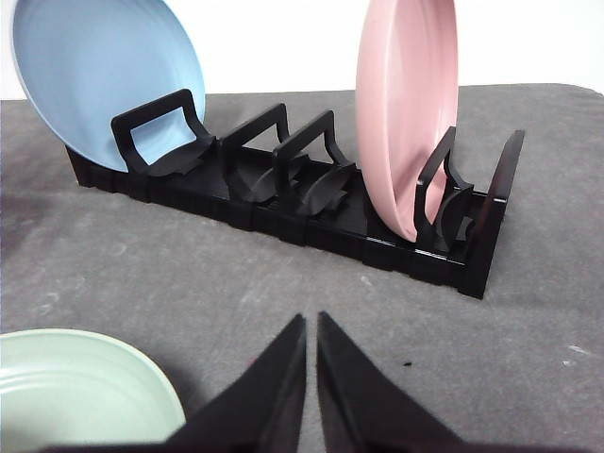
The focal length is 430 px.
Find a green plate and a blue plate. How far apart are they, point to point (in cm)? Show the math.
Green plate: at (76, 387), depth ≈ 23.1 cm
Blue plate: at (95, 58), depth ≈ 41.5 cm
Offset in the image plane ≈ 26.1 cm
Depth offset = 41.5 - 23.1 = 18.4 cm
Distance = sqrt(offset in the image plane^2 + depth offset^2) = sqrt(26.1^2 + 18.4^2) = 31.9 cm
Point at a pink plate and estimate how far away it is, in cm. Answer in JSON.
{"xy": [408, 58], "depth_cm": 32.7}
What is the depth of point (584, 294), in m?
0.297
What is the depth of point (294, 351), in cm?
10.0
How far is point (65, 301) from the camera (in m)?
0.302
